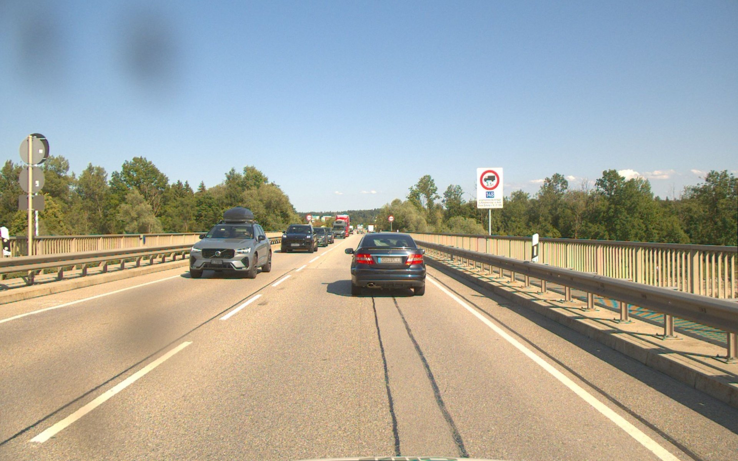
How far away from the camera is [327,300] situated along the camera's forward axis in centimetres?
1353

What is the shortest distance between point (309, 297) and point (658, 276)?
7195mm

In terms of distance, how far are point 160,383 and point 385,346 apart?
9.83ft

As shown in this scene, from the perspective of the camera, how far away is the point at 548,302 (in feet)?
38.5

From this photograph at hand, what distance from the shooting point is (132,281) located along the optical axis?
17.5 meters

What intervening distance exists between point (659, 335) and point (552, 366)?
1.92m

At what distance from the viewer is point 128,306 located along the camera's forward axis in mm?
12127

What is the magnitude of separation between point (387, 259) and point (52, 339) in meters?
6.50

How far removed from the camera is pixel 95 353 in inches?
302

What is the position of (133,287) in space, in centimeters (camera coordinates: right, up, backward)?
(-614, -148, -1574)

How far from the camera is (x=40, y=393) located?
5.81 m

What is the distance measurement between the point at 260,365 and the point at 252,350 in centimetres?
89

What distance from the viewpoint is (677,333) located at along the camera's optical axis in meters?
7.83

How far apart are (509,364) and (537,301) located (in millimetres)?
5202

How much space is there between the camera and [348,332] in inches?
368

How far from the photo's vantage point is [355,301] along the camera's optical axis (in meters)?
13.3

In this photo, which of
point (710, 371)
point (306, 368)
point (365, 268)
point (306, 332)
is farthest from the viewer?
point (365, 268)

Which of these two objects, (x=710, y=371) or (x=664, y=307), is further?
(x=664, y=307)

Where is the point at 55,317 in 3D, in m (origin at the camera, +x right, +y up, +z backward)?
(-5.40, -1.47, -10.50)

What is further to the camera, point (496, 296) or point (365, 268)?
point (496, 296)

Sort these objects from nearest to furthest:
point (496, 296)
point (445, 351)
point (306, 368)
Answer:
point (306, 368)
point (445, 351)
point (496, 296)

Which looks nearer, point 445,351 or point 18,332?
point 445,351

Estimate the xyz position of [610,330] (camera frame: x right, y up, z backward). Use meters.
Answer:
(3.25, -1.36, -8.56)
